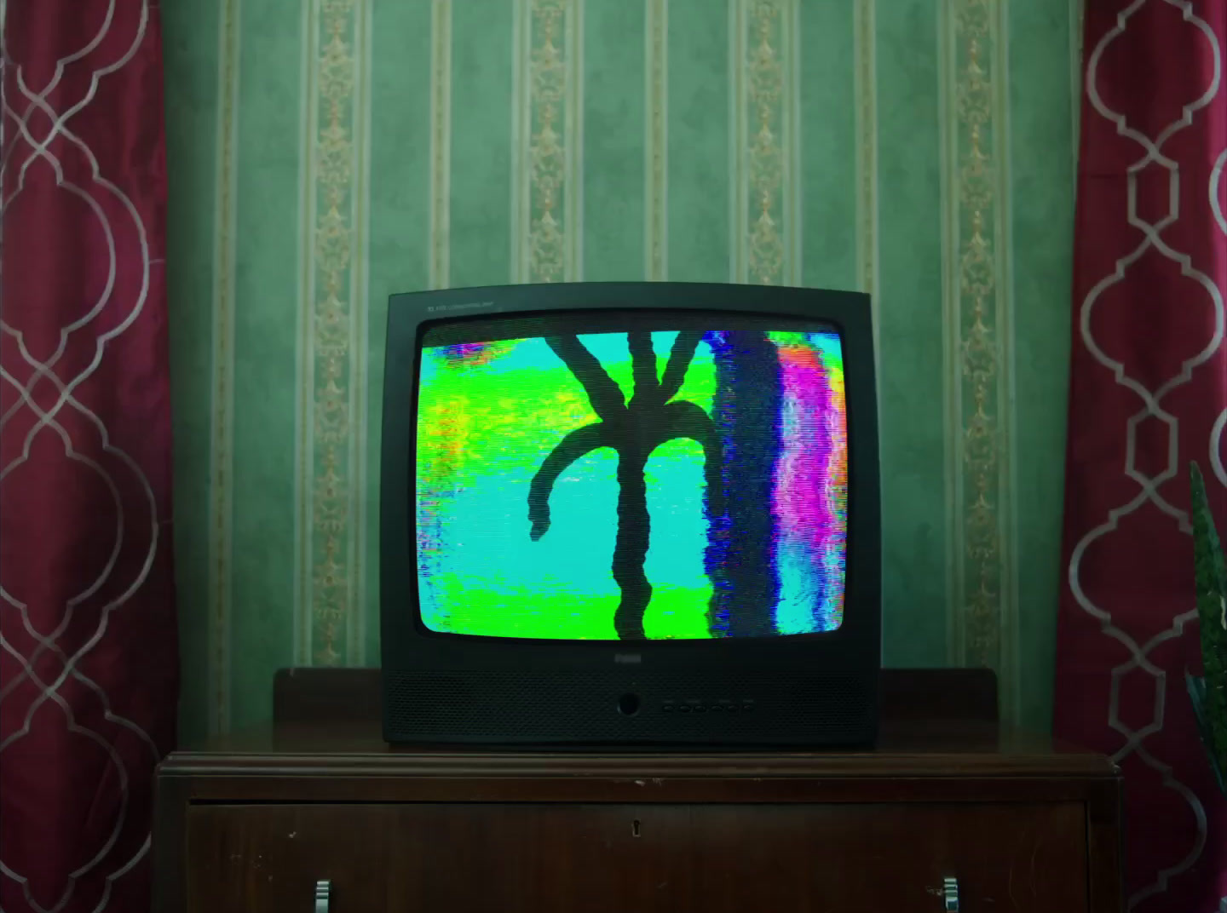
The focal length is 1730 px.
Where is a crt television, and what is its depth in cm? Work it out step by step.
Location: (630, 518)
Opposite edges: (381, 511), (878, 522)
Size in the image = √((878 − 381)² + (522 − 511)²) = 497 px
Real size ≈ 51.0 cm
Distance = focal length × real size / size in the image = 1730 × 51.0 / 497 = 177.5 cm
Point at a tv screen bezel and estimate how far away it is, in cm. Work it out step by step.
Location: (598, 301)
Opposite edges: (384, 481), (874, 456)
Size in the image = √((874 − 384)² + (481 − 456)²) = 491 px
Real size ≈ 50.5 cm
Distance = focal length × real size / size in the image = 1730 × 50.5 / 491 = 177.9 cm
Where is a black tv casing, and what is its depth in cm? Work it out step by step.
Location: (613, 668)
Opposite edges: (381, 554), (878, 606)
Size in the image = √((878 − 381)² + (606 − 554)²) = 500 px
Real size ≈ 50.9 cm
Distance = focal length × real size / size in the image = 1730 × 50.9 / 500 = 176.1 cm
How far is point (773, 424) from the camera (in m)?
1.780
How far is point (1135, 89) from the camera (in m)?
2.072
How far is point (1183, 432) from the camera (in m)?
2.027
